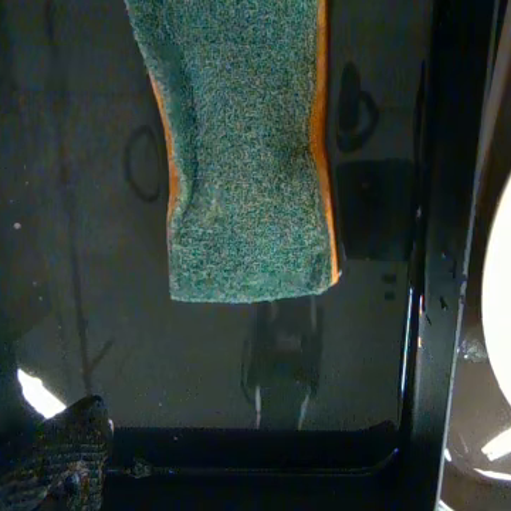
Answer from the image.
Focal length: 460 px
Query: Could you work out how far sideways the hand has to go to line up with the black basin near [48, 226]? Measure in mm.
Result: 96 to the left
Query: Camera-to-black basin near [48, 226] range? Measure in mm.
Result: 165
